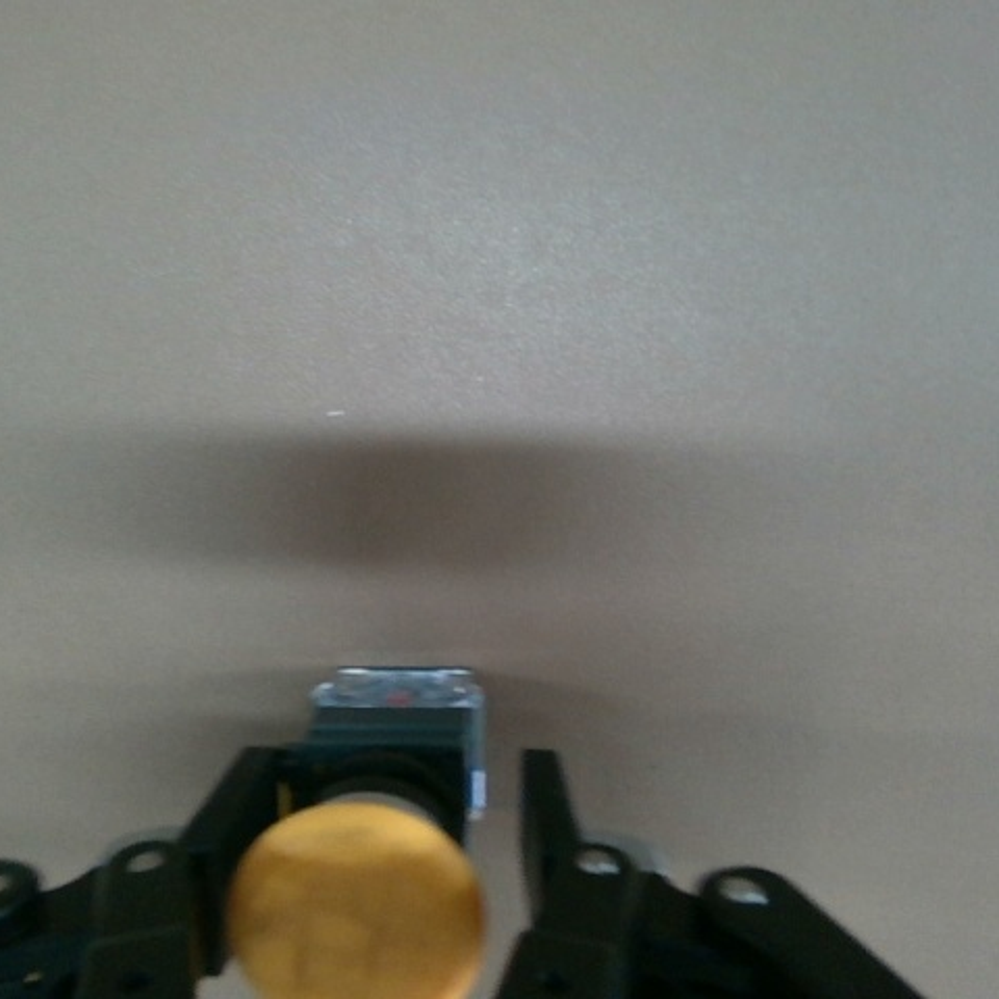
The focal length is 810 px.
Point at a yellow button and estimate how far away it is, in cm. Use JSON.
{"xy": [356, 910], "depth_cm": 11.3}
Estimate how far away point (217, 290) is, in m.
0.179
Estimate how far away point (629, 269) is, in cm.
17.8
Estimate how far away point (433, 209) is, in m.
0.176
